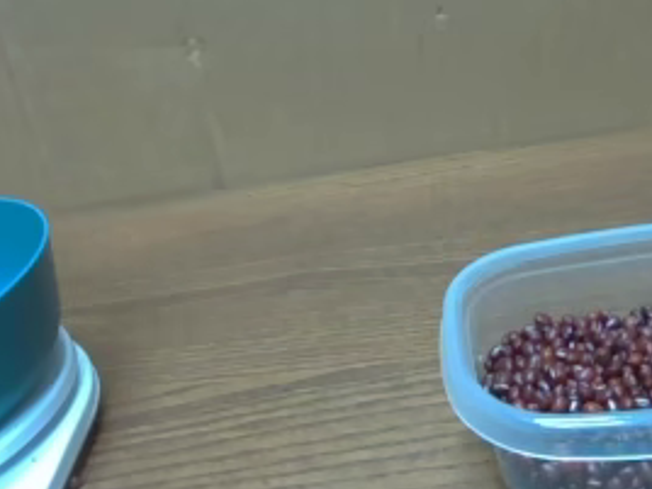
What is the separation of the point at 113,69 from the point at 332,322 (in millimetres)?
296

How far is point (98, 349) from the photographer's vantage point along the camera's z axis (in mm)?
477

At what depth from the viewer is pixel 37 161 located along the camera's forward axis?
2.161 ft

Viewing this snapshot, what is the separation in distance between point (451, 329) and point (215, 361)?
0.183 m

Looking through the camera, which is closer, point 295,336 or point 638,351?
point 638,351

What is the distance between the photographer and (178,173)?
2.143ft

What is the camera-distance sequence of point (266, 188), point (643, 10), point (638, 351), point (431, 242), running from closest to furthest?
point (638, 351)
point (431, 242)
point (643, 10)
point (266, 188)

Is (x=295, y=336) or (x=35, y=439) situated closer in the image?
(x=35, y=439)

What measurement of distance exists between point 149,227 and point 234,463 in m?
0.284

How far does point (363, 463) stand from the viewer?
353mm

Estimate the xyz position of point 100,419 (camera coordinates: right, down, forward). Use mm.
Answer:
(-116, 90, 418)

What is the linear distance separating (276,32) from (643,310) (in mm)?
360

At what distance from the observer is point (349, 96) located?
1.991 ft

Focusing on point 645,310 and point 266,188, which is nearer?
point 645,310

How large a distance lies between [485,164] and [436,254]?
0.133 metres

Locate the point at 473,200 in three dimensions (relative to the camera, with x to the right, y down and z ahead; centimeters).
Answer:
(10.3, -3.1, 54.7)

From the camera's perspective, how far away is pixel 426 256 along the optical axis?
49.3cm

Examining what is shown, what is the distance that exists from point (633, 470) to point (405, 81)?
1.306 ft

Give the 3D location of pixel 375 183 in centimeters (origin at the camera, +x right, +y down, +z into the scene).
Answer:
(3.9, -4.7, 60.3)

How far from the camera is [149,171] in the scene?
654 mm

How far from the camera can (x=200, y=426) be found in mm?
397

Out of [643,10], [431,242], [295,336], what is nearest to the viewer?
[295,336]

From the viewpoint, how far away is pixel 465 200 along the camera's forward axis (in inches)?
21.63
